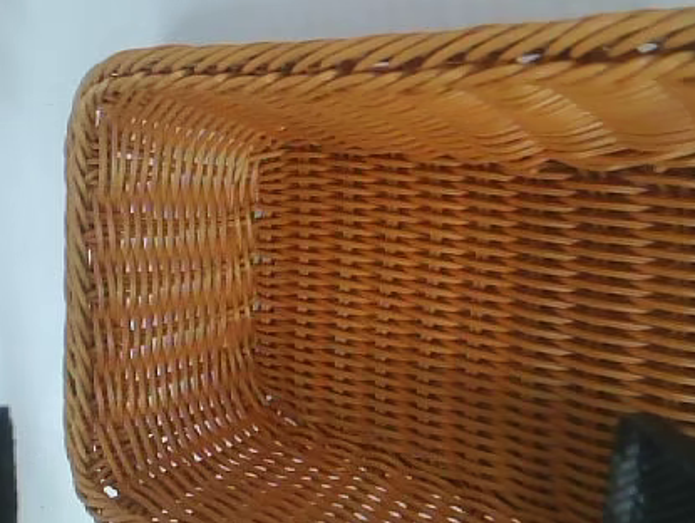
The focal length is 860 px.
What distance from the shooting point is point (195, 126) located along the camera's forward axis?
0.340 metres

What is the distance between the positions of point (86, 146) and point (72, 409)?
0.106 m

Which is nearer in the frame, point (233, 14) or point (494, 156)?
point (494, 156)

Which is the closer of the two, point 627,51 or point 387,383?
point 627,51

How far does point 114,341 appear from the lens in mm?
345

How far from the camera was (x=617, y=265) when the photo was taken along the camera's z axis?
0.265 m

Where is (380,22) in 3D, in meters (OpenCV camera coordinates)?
(0.013, -0.091, 0.324)

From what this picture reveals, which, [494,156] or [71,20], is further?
[71,20]

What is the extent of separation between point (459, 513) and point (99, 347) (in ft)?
0.506

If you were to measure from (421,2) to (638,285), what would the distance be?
129 millimetres

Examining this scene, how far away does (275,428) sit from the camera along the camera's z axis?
0.367 meters

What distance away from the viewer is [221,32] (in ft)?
1.259

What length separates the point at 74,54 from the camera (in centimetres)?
46.9

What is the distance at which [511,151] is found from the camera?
266 millimetres

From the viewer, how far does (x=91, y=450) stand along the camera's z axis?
345mm

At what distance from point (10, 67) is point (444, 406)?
1.191 feet

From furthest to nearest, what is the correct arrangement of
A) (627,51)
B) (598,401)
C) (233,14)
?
(233,14) > (598,401) > (627,51)

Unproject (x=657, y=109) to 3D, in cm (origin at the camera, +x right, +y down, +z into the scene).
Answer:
(7.2, -3.5, 20.2)

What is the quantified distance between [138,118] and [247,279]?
0.278 feet

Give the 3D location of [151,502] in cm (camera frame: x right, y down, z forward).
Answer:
(-7.7, 9.5, 33.3)

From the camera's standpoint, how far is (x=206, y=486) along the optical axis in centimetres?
33.9

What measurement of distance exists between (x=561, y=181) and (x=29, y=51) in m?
0.358

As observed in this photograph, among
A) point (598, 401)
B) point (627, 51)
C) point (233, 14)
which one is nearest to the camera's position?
point (627, 51)
